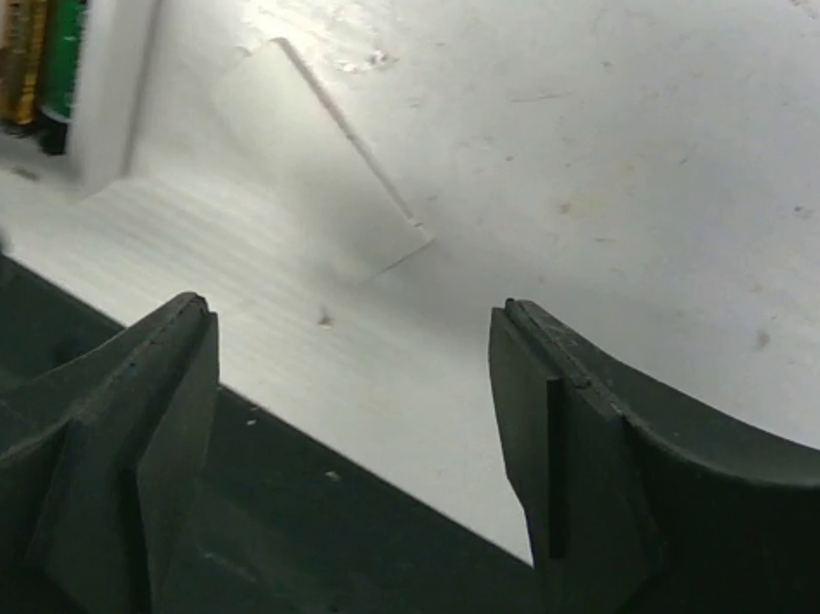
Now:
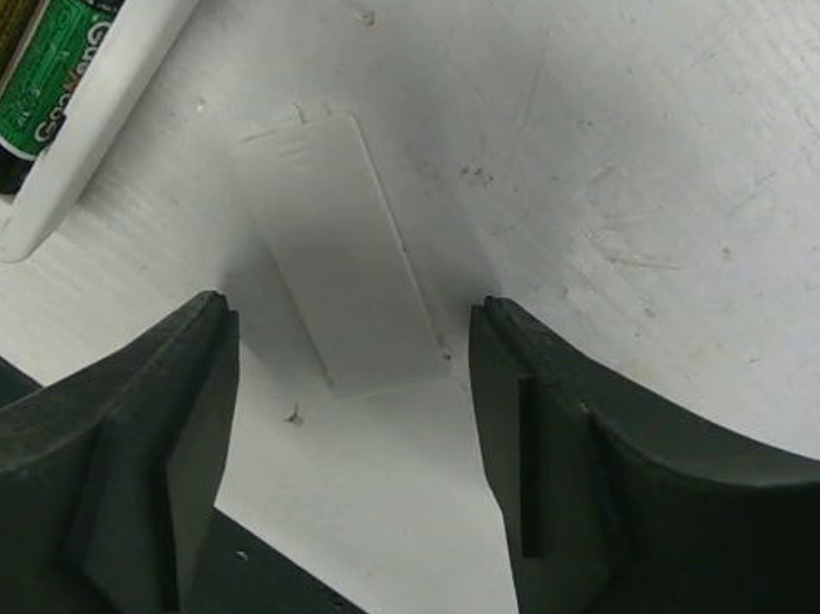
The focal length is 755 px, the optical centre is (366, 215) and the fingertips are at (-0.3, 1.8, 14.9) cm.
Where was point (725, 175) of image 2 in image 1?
out of view
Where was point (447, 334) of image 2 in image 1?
[411, 206]
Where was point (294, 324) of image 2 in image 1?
[301, 233]
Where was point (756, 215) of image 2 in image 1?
[616, 25]
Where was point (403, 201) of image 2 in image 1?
[339, 98]
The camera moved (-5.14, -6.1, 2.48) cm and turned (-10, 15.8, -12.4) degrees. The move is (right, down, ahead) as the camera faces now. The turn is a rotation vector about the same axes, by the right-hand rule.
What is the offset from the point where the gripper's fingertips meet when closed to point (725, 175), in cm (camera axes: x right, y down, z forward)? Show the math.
Same point in image 1: out of view, so can't triangulate
Depth by eye: about 13.3 cm
Right of the camera = (x - centre x) * depth / focal length = (725 - 366) * 13.3 / 755 = 6.3 cm
Down from the camera = (y - centre y) * depth / focal length = (175 - 215) * 13.3 / 755 = -0.7 cm
From the fingertips = (right, down, depth) - fingertips = (6.3, -0.7, 13.3) - (-0.3, 1.8, 14.9) = (6.6, -2.5, -1.6) cm
Between the fingers? no
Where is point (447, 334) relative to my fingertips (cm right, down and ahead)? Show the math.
Same point in image 1: (411, 206)
Lens distortion: small
Corrected for the turn = (411, 206) rotated by (10, -15.8, 12.4) degrees = (216, 58)
Shift in y = 58 - 334 = -276 px
Pixels from centre = 58 - 215 = -157 px
Depth = (focal length * move down - pixels from centre * move ahead) / shift = (755 * (-6.1) - (-157) * 2.48) / (-276) = (-4605.5 - (-389.36)) / (-276) = -4216.14 / (-276) = 15.3 cm
Right of the camera = (x - centre x) * depth / focal length = (447 - 366) * 15.3 / 755 = 1.6 cm
Down from the camera = (y - centre y) * depth / focal length = (334 - 215) * 15.3 / 755 = 2.4 cm
From the fingertips = (right, down, depth) - fingertips = (1.6, 2.4, 15.3) - (-0.3, 1.8, 14.9) = (1.9, 0.6, 0.4) cm
Between the fingers? yes
